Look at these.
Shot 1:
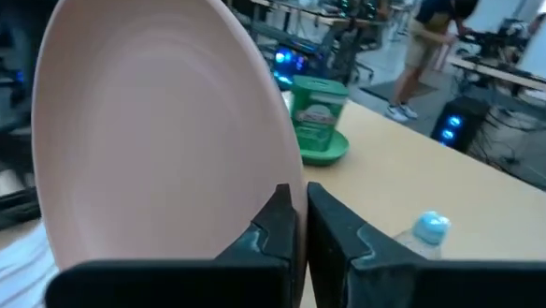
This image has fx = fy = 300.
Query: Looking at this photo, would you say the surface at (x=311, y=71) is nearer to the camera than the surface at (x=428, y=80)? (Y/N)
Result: Y
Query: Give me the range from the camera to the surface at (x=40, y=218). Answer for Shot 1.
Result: 22.4 in
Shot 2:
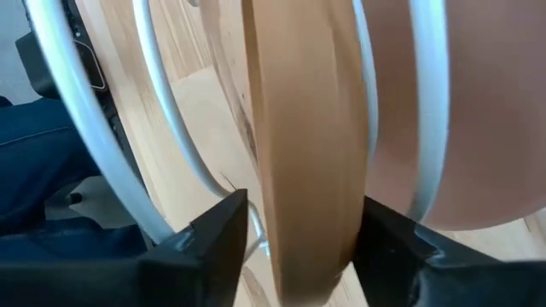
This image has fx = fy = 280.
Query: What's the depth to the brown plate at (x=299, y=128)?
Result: 2.4 in
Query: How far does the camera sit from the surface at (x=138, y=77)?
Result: 9.7 in
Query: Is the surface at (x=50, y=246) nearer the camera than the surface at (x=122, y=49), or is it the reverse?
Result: The surface at (x=122, y=49)
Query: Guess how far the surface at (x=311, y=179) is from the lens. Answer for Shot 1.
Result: 32.7 in
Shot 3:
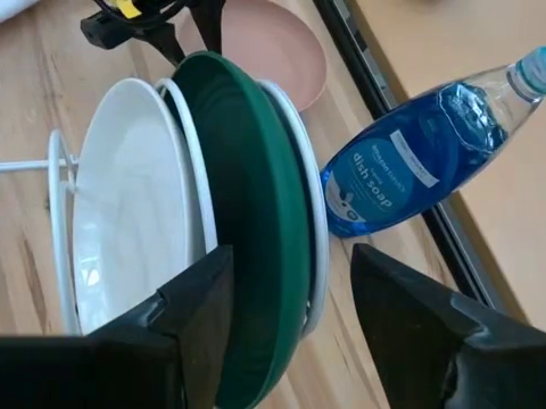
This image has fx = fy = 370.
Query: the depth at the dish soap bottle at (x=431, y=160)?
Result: 12.3 in
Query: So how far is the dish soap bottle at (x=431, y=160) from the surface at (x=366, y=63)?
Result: 12.6 in
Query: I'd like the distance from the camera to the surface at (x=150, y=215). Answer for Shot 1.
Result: 6.3 in
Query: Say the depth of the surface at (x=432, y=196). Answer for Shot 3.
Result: 13.3 in
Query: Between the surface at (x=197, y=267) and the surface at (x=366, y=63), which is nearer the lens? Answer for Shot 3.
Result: The surface at (x=197, y=267)
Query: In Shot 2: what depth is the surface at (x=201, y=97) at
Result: 9.5 in
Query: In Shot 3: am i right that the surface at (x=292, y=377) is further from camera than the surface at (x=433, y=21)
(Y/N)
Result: N
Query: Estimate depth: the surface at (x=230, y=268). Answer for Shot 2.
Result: 3.0 in
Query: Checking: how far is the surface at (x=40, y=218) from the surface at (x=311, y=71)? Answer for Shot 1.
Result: 113.5 in
